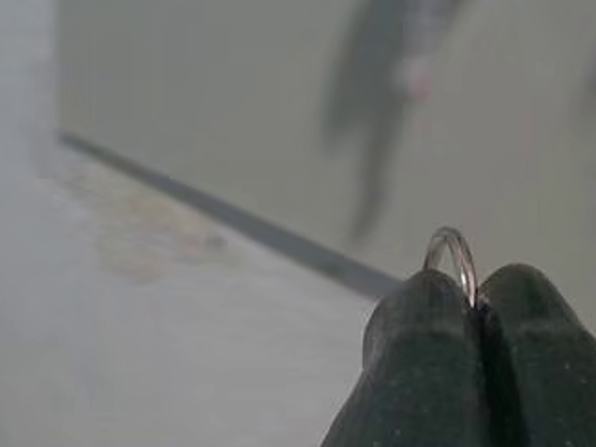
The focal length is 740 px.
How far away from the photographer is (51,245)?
1.220 ft

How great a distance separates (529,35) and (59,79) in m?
0.213

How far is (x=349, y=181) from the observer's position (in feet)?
0.790

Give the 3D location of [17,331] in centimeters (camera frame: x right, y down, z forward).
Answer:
(-14.7, 5.8, 41.6)

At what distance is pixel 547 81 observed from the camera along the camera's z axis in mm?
188

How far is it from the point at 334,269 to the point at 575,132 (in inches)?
3.96

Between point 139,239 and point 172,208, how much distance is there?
29mm

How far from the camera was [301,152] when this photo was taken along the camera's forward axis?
0.824ft

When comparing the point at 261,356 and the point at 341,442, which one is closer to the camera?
the point at 341,442

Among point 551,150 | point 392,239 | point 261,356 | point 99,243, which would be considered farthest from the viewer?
point 99,243

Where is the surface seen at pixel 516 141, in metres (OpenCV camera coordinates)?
(0.060, -0.022, 0.198)

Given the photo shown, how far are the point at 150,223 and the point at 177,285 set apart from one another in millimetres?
28

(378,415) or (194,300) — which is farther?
(194,300)

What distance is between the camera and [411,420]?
0.064m

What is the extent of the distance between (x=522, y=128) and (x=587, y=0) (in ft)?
0.120

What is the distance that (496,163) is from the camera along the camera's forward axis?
0.666ft

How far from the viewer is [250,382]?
0.305m

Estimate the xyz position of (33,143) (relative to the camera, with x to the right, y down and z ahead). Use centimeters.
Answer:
(-11.8, -3.6, 35.7)

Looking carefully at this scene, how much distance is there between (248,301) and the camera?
0.962 ft

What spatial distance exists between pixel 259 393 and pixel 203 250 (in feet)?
0.203

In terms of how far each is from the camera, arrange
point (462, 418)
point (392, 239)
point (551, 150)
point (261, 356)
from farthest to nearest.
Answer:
point (261, 356) → point (392, 239) → point (551, 150) → point (462, 418)

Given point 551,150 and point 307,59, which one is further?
point 307,59

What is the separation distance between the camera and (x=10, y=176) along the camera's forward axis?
0.378m
